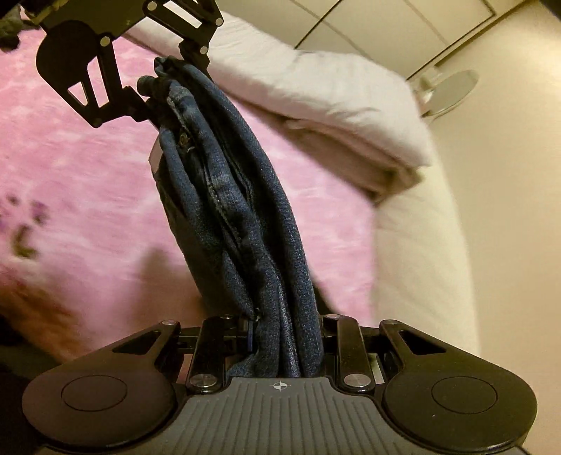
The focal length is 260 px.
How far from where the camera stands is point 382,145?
2.441 ft

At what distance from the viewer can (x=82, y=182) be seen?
1.302ft

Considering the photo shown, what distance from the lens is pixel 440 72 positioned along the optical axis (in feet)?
4.386

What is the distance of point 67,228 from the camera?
0.350m

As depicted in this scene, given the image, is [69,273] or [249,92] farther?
[249,92]

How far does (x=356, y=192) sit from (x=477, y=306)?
581mm

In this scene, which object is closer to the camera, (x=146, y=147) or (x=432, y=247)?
(x=146, y=147)

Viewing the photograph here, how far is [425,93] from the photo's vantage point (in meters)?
1.288

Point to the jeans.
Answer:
(238, 224)

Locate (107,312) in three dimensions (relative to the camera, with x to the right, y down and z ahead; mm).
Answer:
(-268, 120, 340)

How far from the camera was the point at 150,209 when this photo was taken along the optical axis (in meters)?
0.467

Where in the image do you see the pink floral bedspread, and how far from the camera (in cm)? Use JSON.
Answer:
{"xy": [88, 196], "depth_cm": 39.6}

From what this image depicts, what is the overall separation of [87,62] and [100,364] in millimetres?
170

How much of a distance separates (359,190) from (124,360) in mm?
970

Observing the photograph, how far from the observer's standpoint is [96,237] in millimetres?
379

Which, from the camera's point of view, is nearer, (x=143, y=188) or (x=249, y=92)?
(x=143, y=188)

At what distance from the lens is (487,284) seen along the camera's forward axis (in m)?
0.558

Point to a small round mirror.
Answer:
(452, 88)

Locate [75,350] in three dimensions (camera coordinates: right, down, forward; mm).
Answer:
(-307, 175, 283)

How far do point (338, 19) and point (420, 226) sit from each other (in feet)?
5.671
